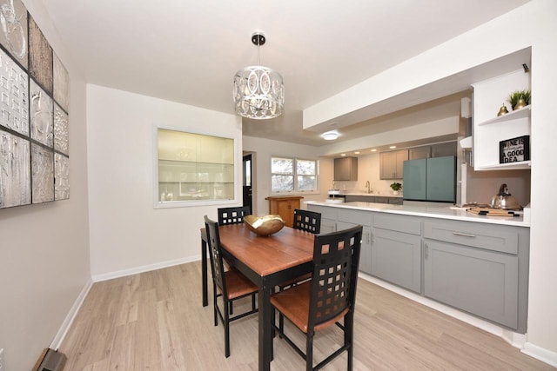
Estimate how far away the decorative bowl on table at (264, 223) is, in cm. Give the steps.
Opposite edges: (244, 223), (285, 222)
Actual span: about 34.6 cm
Apparent span = sqrt((285 - 244)^2 + (223 - 222)^2) = 41 px
Focal length: about 200 px
Depth = focal length * actual span / apparent span = 200 * 34.6 / 41 = 168.8 cm
